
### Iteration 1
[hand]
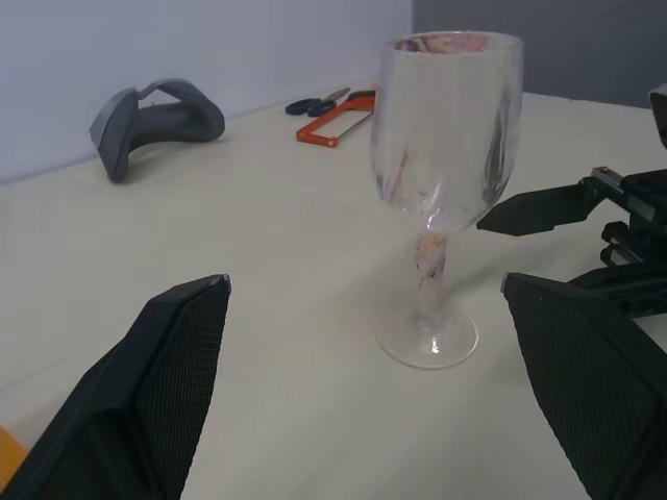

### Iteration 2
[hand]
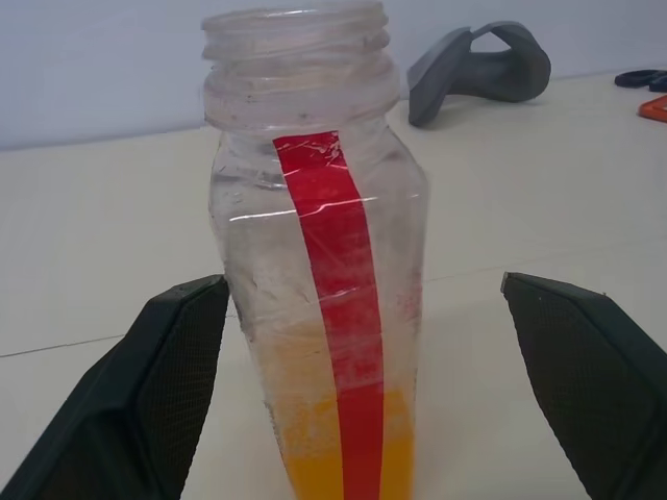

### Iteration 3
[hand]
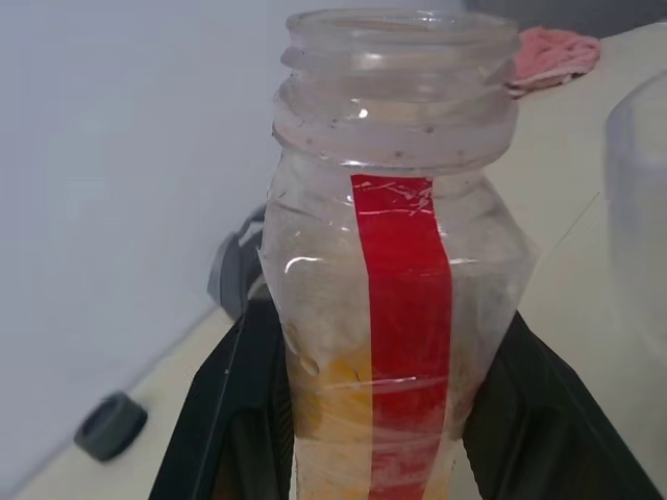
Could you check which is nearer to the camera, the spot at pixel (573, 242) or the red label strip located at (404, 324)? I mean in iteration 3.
the red label strip located at (404, 324)
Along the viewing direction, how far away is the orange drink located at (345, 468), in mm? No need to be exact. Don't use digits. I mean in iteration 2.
one hundred eight millimetres
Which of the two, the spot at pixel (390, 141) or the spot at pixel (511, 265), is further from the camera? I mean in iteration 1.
the spot at pixel (511, 265)
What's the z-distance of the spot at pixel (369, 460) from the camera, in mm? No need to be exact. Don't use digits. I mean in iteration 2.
one hundred eight millimetres
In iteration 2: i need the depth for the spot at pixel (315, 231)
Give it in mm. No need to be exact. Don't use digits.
eighty millimetres
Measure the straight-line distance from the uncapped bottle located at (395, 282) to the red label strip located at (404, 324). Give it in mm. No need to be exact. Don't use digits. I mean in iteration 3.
seven millimetres
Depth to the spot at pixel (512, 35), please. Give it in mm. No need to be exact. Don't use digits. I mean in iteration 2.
four hundred sixty-six millimetres
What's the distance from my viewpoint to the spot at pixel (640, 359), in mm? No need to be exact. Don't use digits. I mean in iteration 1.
sixty-four millimetres
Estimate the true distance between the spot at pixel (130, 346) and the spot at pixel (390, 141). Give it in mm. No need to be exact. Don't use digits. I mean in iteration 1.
one hundred thirty-two millimetres
